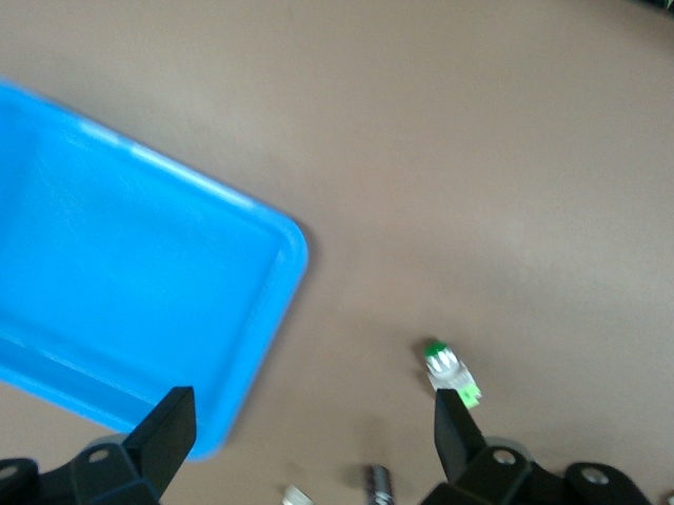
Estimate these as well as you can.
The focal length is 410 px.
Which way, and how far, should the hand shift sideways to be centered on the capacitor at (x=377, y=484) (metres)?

right by 0.047 metres

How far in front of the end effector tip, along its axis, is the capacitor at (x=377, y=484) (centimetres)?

22.1 centimetres

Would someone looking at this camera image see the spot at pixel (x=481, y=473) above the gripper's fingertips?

no

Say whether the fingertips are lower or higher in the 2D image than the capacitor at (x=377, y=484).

higher

